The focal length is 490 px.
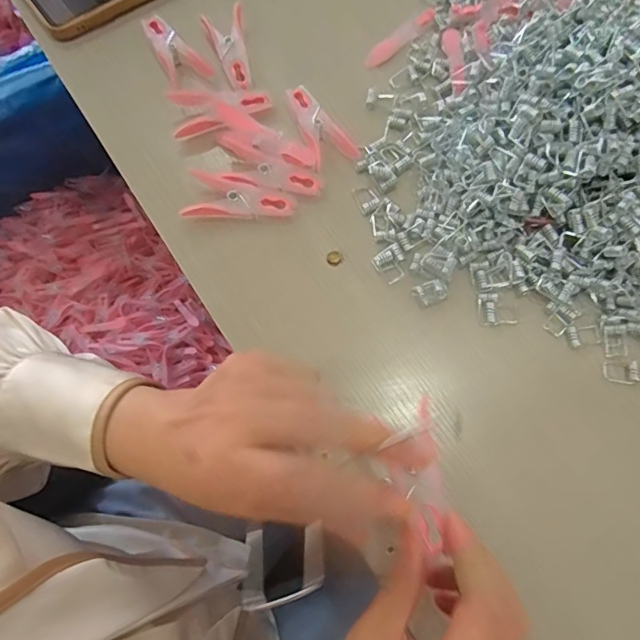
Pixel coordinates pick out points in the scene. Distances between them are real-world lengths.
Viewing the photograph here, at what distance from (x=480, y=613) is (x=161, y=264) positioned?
83.0 centimetres

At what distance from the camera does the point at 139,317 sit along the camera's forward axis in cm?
84.7

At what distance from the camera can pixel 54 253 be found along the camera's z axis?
0.922 metres

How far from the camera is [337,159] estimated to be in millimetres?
380

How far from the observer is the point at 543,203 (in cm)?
33.4

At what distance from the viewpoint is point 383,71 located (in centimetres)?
41.2

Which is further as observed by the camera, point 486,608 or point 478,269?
point 478,269

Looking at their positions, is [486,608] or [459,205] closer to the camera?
[486,608]

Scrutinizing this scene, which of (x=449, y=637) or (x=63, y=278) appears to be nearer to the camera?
(x=449, y=637)

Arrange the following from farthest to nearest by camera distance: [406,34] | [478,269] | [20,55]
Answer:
[20,55]
[406,34]
[478,269]

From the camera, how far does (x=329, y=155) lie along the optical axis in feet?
1.248

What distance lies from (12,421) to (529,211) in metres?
0.350

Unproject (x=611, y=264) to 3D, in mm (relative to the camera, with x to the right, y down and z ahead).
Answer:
(201, -37, 322)

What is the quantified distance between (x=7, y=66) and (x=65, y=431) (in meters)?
0.831

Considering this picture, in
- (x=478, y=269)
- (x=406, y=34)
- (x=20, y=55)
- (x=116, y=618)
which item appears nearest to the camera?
(x=116, y=618)

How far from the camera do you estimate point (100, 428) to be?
262mm

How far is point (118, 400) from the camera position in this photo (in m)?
0.271

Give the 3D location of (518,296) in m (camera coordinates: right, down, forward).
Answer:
(0.141, -0.015, 0.336)

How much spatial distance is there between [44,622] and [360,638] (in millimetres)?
136

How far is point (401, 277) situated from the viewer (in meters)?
0.342

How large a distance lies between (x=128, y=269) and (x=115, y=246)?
0.066m

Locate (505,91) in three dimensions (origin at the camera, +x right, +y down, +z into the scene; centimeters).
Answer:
(13.5, -16.1, 35.6)

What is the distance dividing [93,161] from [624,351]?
98.7 cm
